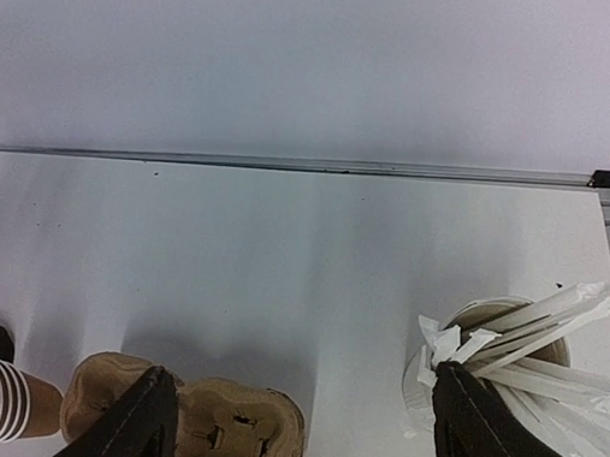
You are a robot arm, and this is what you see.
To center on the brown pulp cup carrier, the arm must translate left.
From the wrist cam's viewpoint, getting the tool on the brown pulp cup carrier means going down.
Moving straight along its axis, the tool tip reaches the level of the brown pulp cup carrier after 13 centimeters.
